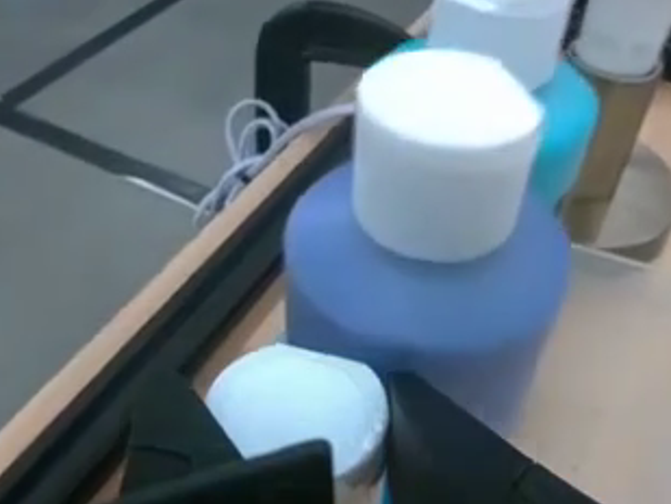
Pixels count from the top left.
Operator: is the white cap located at 446,135 thinner than 5cm across
(yes/no)
Robot: Yes.
Operator: How far is the tall lavender bottle located at 426,248 from the white cap located at 446,135? In centimeters, please.
Robot: ~1.9cm.
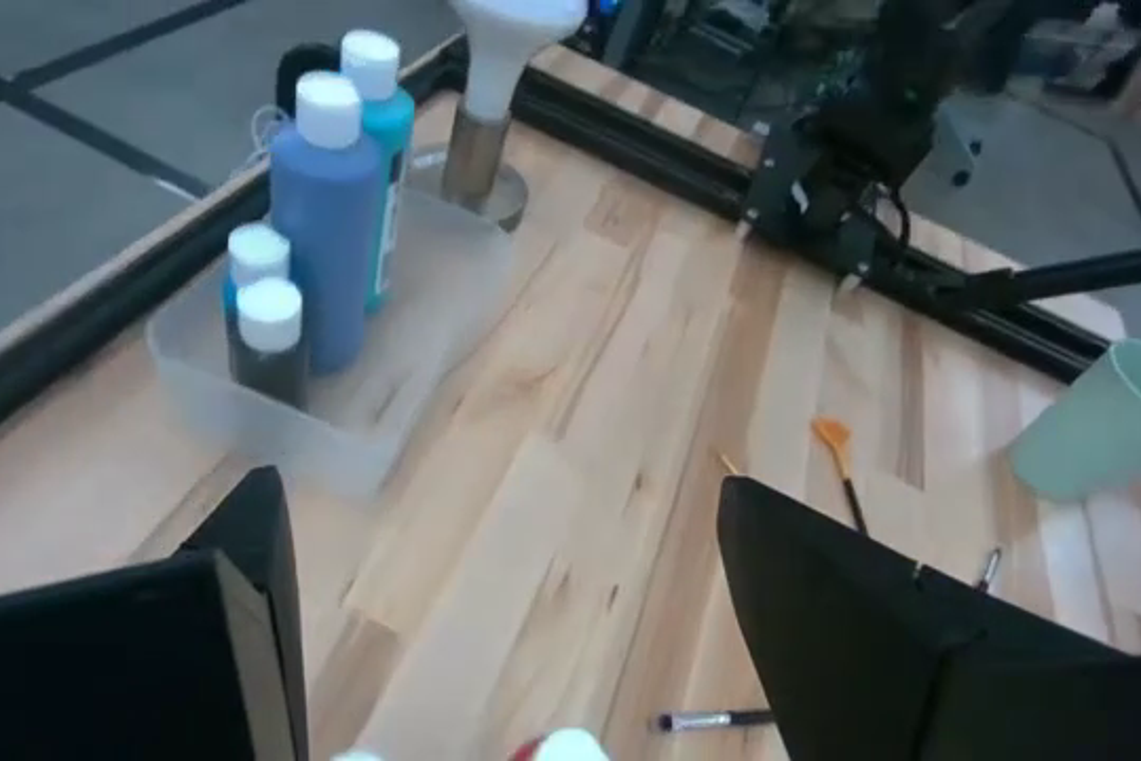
Operator: How far is the tall teal bottle located at 370,51 from the white cap located at 328,119? In centimeters, please.
Robot: ~5.6cm.
